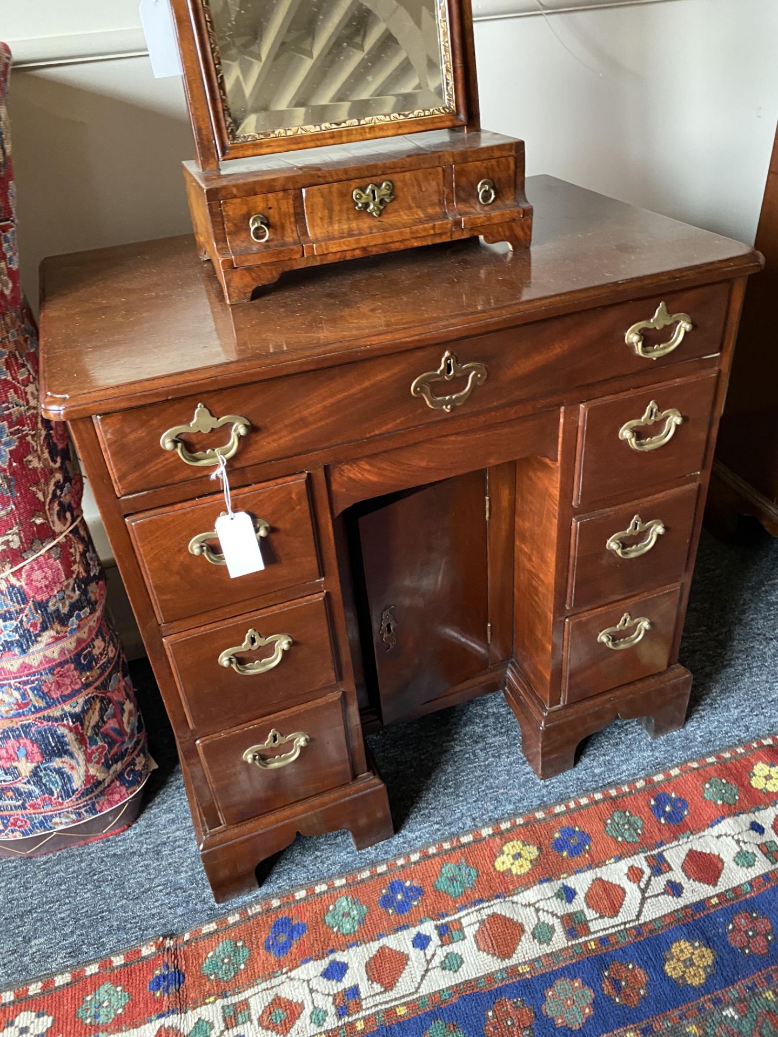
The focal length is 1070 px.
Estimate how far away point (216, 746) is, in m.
1.170
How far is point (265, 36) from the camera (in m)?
1.069
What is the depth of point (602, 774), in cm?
141.5
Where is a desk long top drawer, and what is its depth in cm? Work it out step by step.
Position in the image: (407, 388)
Edges: (106, 455), (723, 315)
Apparent span = √((723 - 106)² + (455 - 315)²) = 633 px
Real span ≈ 61.2 cm
Distance = focal length × real span / apparent span = 1070 × 61.2 / 633 = 103.5 cm
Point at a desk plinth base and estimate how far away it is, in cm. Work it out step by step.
Position in the image: (282, 829)
Edges: (203, 867), (386, 796)
Apparent span = √((386 - 203)² + (867 - 796)²) = 196 px
Real span ≈ 23.4 cm
Distance = focal length × real span / apparent span = 1070 × 23.4 / 196 = 127.7 cm
